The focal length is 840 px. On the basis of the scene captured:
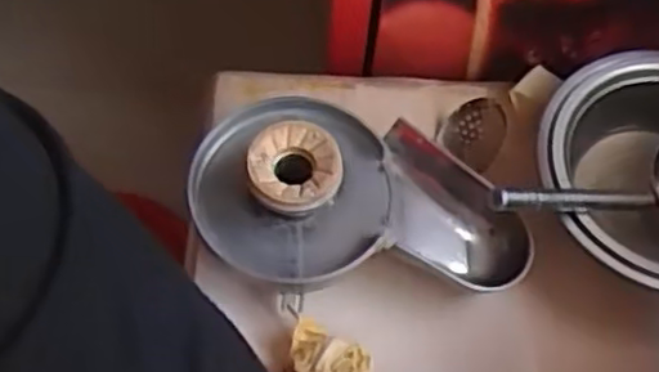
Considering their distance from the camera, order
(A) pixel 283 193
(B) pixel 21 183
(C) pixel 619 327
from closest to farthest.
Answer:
(B) pixel 21 183, (A) pixel 283 193, (C) pixel 619 327

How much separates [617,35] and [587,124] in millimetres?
132

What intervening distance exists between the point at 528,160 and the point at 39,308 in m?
0.923

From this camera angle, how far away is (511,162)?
1.116 metres

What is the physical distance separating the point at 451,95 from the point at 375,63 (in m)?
0.126

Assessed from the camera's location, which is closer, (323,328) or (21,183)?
(21,183)

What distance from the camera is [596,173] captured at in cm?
108.8

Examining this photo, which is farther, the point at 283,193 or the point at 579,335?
the point at 579,335

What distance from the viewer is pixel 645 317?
1.040m

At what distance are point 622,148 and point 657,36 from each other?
0.149 metres

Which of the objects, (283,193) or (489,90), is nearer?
(283,193)

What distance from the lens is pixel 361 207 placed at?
1013mm

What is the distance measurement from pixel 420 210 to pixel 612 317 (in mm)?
270

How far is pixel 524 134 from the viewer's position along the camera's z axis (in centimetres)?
111.0

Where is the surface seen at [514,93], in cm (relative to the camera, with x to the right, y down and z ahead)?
(23.9, -12.0, 110.5)

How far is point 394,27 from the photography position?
3.760 feet

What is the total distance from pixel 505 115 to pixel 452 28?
0.136 meters

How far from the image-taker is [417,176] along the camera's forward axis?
1.084m

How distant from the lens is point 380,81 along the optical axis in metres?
1.156

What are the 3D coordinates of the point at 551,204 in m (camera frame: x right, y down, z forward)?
(0.243, 0.020, 0.935)

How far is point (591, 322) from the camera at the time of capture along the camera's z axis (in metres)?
1.066

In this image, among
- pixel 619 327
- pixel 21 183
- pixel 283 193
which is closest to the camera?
pixel 21 183

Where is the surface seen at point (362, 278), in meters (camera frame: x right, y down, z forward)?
(0.039, 0.111, 1.012)
